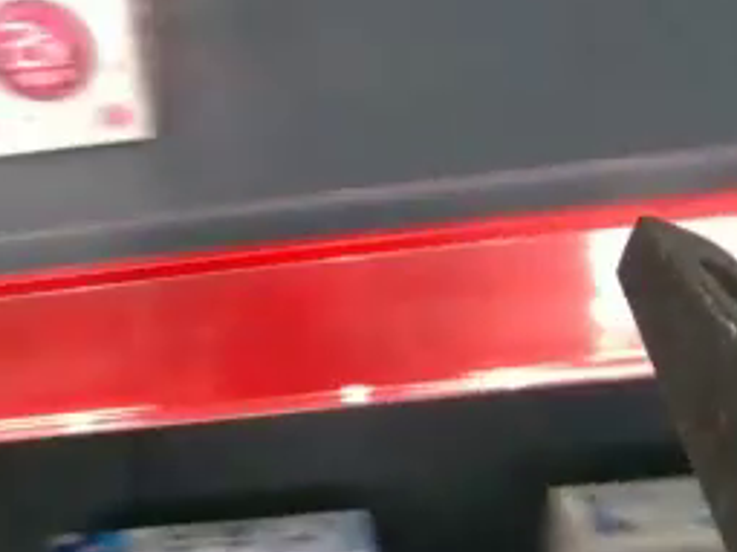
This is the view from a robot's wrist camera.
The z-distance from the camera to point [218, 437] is 0.660 m.
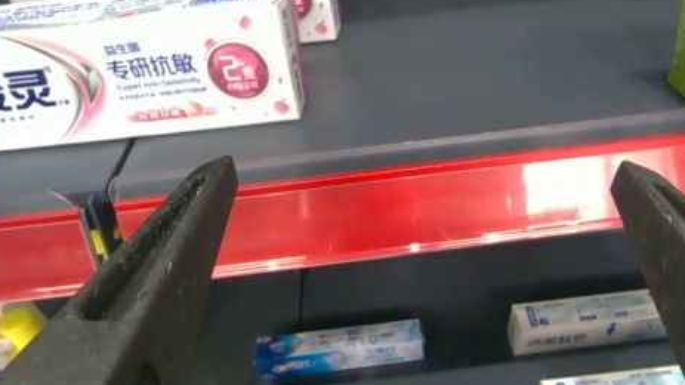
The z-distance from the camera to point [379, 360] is 0.566 m.
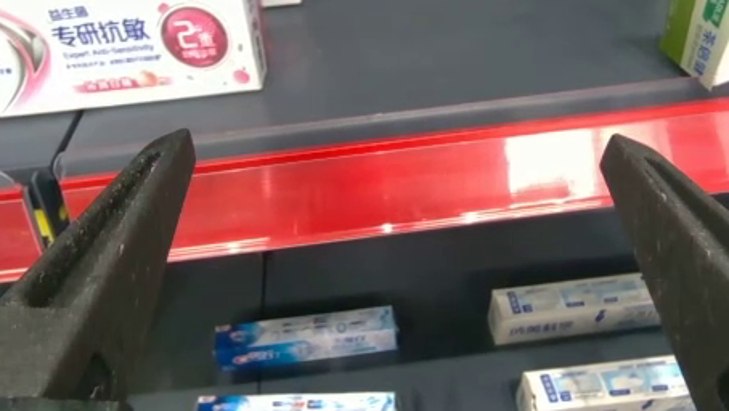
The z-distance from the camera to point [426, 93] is 0.229 m.
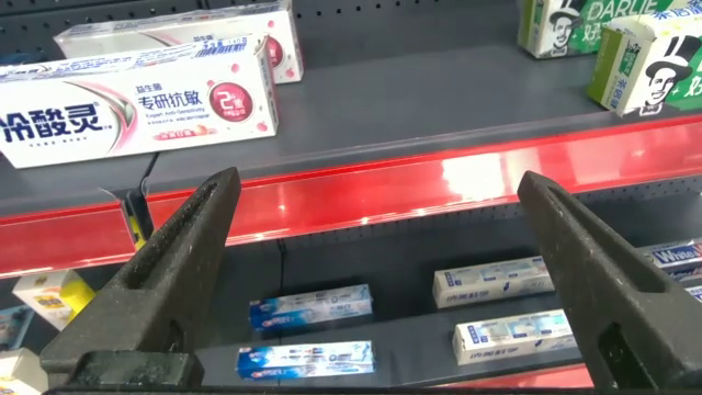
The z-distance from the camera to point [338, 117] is 0.269 m.
